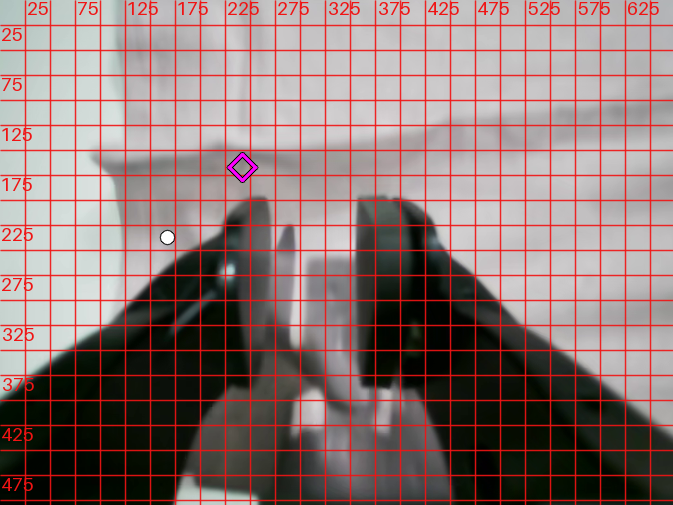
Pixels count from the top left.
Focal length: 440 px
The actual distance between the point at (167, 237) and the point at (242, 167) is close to 4.3 cm.
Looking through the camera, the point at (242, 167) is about 17.6 cm away.
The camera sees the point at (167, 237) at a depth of 18.1 cm.
